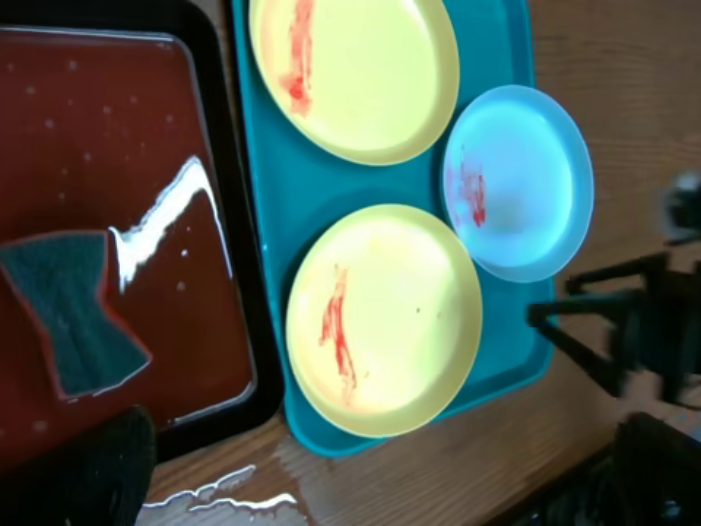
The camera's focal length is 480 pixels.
Query: tool tip to the tray at (310, 187), distance please
Result: About 29.2 cm.
